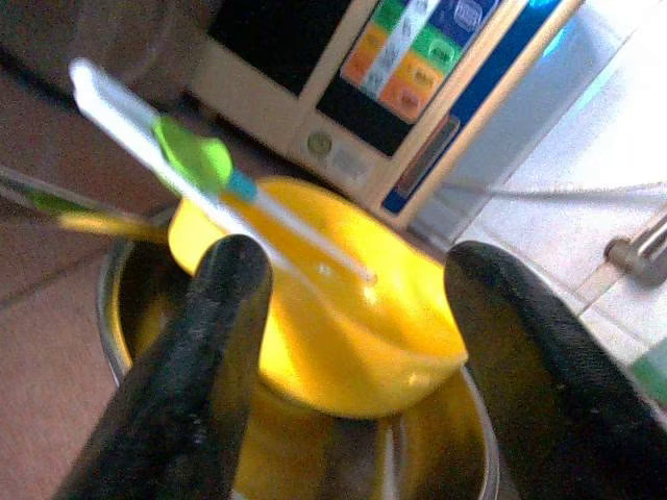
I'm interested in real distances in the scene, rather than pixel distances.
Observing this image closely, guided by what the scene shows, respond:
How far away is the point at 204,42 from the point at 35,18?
4.05 inches

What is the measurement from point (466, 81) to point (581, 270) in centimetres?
32.4

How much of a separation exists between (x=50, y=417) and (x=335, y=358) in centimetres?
8.2

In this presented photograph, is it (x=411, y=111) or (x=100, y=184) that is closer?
(x=100, y=184)

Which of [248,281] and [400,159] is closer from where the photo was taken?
[248,281]

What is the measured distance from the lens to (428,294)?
0.695 feet

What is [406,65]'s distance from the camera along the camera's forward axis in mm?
292

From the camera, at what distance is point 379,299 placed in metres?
0.23

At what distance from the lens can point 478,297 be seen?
8.8 cm

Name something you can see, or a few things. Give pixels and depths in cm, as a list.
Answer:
- panel machine [417,73]: 29.4 cm

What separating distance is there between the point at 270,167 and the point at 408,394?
0.765 ft

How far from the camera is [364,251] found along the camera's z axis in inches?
8.99

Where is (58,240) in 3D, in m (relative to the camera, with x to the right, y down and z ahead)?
(-0.108, -0.003, 0.164)

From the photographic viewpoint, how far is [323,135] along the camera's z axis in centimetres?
31.5

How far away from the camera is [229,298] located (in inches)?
2.92

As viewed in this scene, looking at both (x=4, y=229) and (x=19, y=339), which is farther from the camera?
(x=4, y=229)

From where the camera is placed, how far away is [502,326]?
3.06 inches

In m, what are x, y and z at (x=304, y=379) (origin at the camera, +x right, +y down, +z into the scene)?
(-0.011, 0.043, 0.139)
